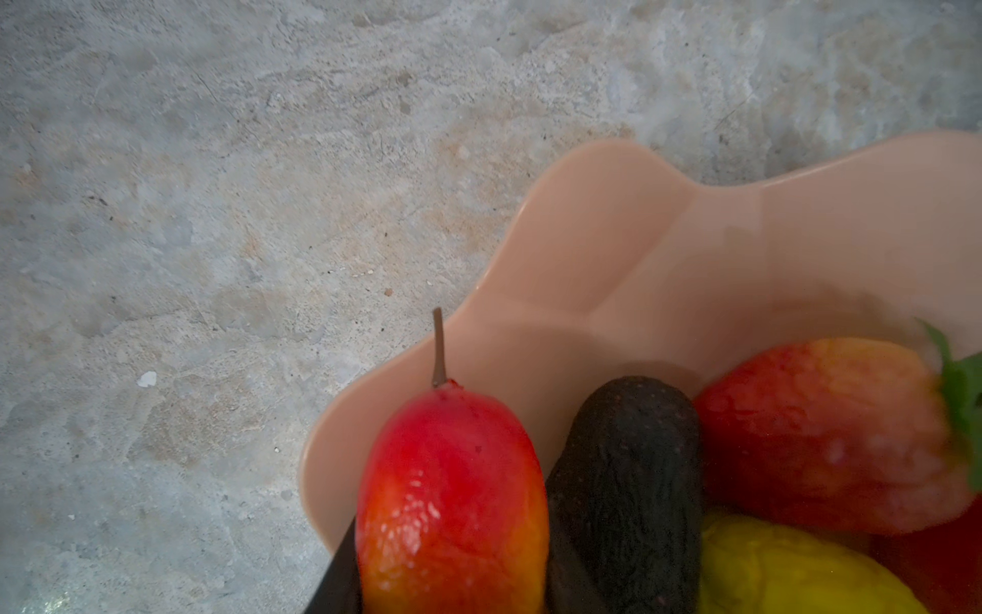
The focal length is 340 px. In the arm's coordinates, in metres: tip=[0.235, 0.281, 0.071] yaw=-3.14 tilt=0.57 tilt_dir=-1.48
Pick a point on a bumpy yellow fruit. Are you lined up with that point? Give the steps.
Bumpy yellow fruit: at (772, 570)
Spot straight below the gripper: (474, 516)
Gap right in the image ≈ 0.085 m
Gap up in the image ≈ -0.016 m
Image right, in the arm's axes = (cos(yaw), sin(yaw)) = (cos(-3.14), sin(-3.14)) = (-1.000, -0.002)
Image up, in the arm's axes = (-sin(yaw), cos(yaw)) = (0.002, -1.000)
Move = gap right × image right + gap up × image up = 0.085 × (-1.000, -0.002) + (-0.016) × (0.002, -1.000) = (-0.085, 0.016) m
Goal = tip + move = (0.235, 0.281) + (-0.085, 0.016) = (0.150, 0.297) m
Length of the move = √((-0.085)² + 0.016²) = 0.086 m
Lined up (within 0.02 m)? 0.086 ≥ 0.02, so no
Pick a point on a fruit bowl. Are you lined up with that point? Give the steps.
Fruit bowl: at (652, 273)
Spot straight below the gripper: (474, 516)
Gap right in the image ≈ 0.057 m
Gap up in the image ≈ 0.065 m
Image right, in the arm's axes = (cos(yaw), sin(yaw)) = (cos(-3.14), sin(-3.14)) = (-1.000, -0.002)
Image up, in the arm's axes = (-sin(yaw), cos(yaw)) = (0.002, -1.000)
Move = gap right × image right + gap up × image up = 0.057 × (-1.000, -0.002) + 0.065 × (0.002, -1.000) = (-0.057, -0.065) m
Goal = tip + move = (0.235, 0.281) + (-0.057, -0.065) = (0.178, 0.216) m
Length of the move = √((-0.057)² + (-0.065)²) = 0.086 m
Lined up (within 0.02 m)? 0.086 ≥ 0.02, so no
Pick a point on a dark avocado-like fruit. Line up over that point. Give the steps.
Dark avocado-like fruit: at (625, 480)
Spot straight below the gripper: (474, 516)
Gap right in the image ≈ 0.046 m
Gap up in the image ≈ 0.005 m
Image right, in the arm's axes = (cos(yaw), sin(yaw)) = (cos(-3.14), sin(-3.14)) = (-1.000, -0.002)
Image up, in the arm's axes = (-sin(yaw), cos(yaw)) = (0.002, -1.000)
Move = gap right × image right + gap up × image up = 0.046 × (-1.000, -0.002) + 0.005 × (0.002, -1.000) = (-0.046, -0.005) m
Goal = tip + move = (0.235, 0.281) + (-0.046, -0.005) = (0.189, 0.276) m
Length of the move = √((-0.046)² + (-0.005)²) = 0.046 m
Lined up already (within 0.02 m)? 0.046 ≥ 0.02, so no
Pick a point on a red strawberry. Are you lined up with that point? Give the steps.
Red strawberry: at (840, 436)
Spot straight below the gripper: (474, 516)
Gap right in the image ≈ 0.107 m
Gap up in the image ≈ 0.019 m
Image right, in the arm's axes = (cos(yaw), sin(yaw)) = (cos(-3.14), sin(-3.14)) = (-1.000, -0.002)
Image up, in the arm's axes = (-sin(yaw), cos(yaw)) = (0.002, -1.000)
Move = gap right × image right + gap up × image up = 0.107 × (-1.000, -0.002) + 0.019 × (0.002, -1.000) = (-0.107, -0.019) m
Goal = tip + move = (0.235, 0.281) + (-0.107, -0.019) = (0.128, 0.262) m
Length of the move = √((-0.107)² + (-0.019)²) = 0.109 m
Lined up (within 0.02 m)? 0.109 ≥ 0.02, so no
